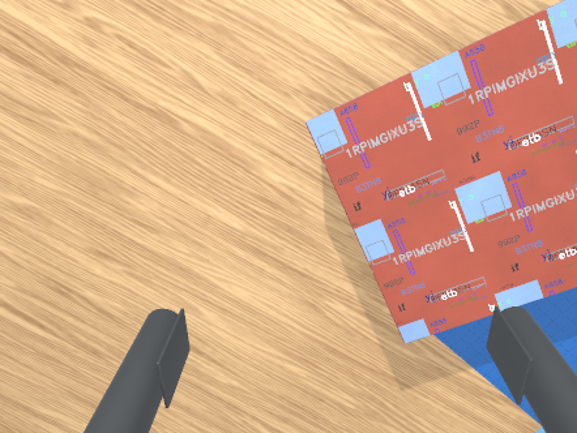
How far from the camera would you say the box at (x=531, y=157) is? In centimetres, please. Around 25.7 cm.
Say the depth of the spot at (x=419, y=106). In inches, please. Around 10.3 in.
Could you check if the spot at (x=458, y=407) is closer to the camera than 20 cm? No.
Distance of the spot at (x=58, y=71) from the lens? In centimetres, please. Around 38.3 cm.
